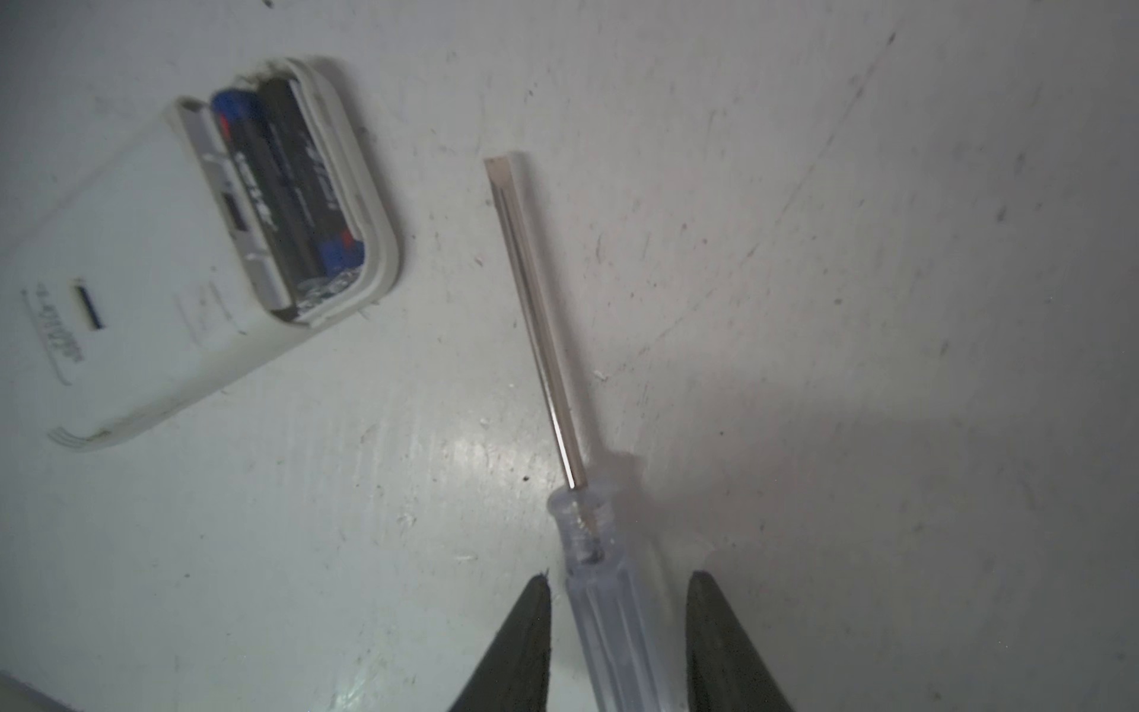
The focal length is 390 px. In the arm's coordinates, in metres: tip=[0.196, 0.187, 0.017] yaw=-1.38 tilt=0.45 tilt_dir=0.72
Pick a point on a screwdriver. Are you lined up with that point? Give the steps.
Screwdriver: pixel (607, 601)
Where the gripper would land: (605, 601)
Error right in the picture ≈ 0.001 m
Error up in the picture ≈ 0.003 m
Picture right, in the arm's axes = (cos(yaw), sin(yaw)) = (cos(-1.38), sin(-1.38)) = (0.190, -0.982)
Picture up, in the arm's axes = (-sin(yaw), cos(yaw)) = (0.982, 0.190)
Move = error right × picture right + error up × picture up = 0.001 × (0.190, -0.982) + 0.003 × (0.982, 0.190) = (0.003, 0.000) m
Target = tip + move = (0.196, 0.187) + (0.003, 0.000) = (0.199, 0.187) m
Distance to move = √(0.003² + 0.000²) = 0.003 m
Lined up (within 0.02 m)? 0.003 < 0.02, so yes
